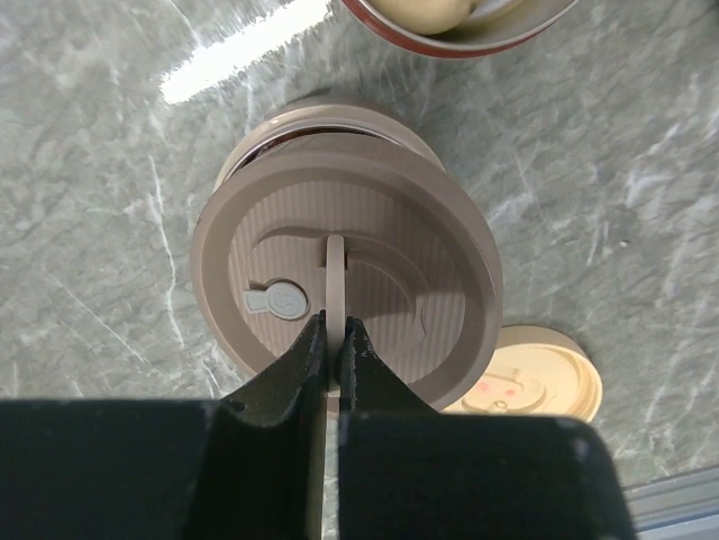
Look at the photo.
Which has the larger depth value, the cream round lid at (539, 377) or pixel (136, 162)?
the cream round lid at (539, 377)
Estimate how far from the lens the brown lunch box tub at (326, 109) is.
6.7 inches
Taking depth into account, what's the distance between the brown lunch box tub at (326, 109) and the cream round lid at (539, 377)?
9.4 inches
